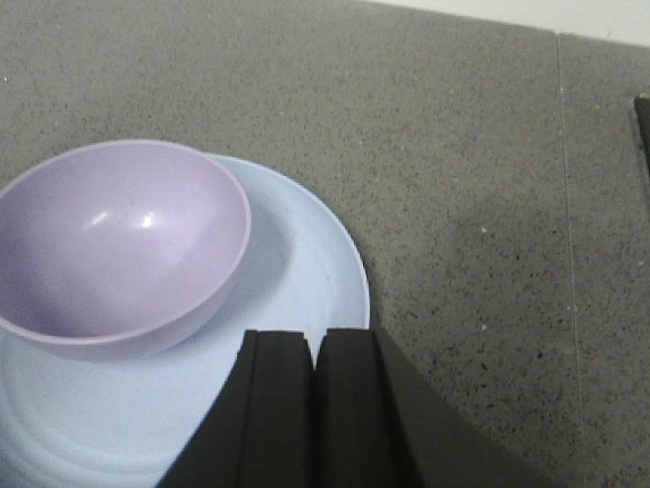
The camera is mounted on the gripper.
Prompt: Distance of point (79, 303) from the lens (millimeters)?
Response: Roughly 304 millimeters.

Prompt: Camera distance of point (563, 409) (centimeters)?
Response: Roughly 30.1 centimeters.

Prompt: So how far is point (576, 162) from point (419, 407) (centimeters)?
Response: Roughly 39.7 centimeters.

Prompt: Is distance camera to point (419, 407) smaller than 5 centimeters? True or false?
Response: False.

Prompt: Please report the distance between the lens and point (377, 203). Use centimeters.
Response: Roughly 38.8 centimeters.

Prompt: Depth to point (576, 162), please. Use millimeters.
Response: Roughly 430 millimeters.

